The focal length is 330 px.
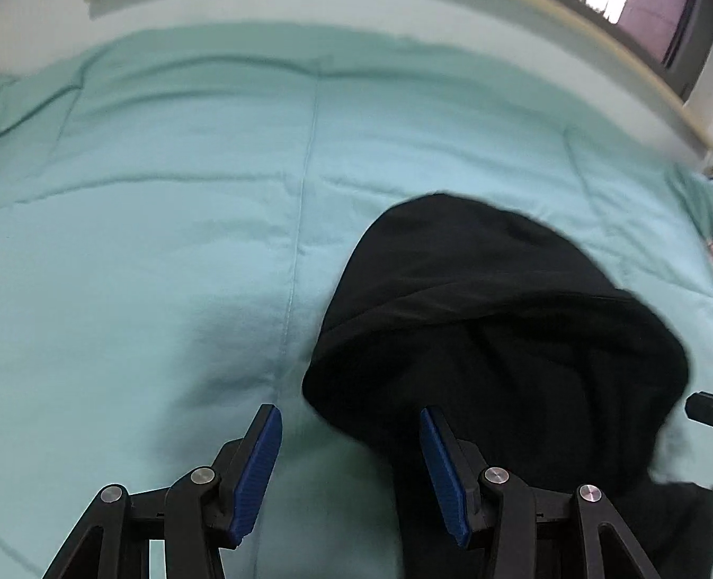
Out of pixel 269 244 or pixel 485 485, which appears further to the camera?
pixel 269 244

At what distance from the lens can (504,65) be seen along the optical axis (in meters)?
0.396

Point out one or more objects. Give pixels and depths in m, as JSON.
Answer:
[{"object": "light teal quilt", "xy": [148, 229], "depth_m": 0.195}, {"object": "black hooded garment", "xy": [499, 336], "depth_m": 0.137}]

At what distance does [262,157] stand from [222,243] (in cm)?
9.9

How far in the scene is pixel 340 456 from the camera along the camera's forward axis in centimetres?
14.2

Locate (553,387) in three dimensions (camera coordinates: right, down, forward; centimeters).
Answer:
(9.5, 4.4, 13.2)

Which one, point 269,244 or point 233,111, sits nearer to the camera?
point 269,244

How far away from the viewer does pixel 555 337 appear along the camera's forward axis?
0.454ft

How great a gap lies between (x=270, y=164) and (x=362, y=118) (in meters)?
0.124

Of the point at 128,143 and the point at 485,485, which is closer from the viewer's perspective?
the point at 485,485

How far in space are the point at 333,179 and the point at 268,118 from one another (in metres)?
0.116

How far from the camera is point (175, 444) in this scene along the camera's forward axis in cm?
12.9

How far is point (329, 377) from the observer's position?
0.121 meters

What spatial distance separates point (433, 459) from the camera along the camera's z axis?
88mm

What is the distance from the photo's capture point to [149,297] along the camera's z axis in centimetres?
16.8

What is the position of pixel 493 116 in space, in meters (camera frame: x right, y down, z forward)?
(0.182, -0.237, 0.370)

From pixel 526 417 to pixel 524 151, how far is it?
34.9 centimetres

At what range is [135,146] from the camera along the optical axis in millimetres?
247
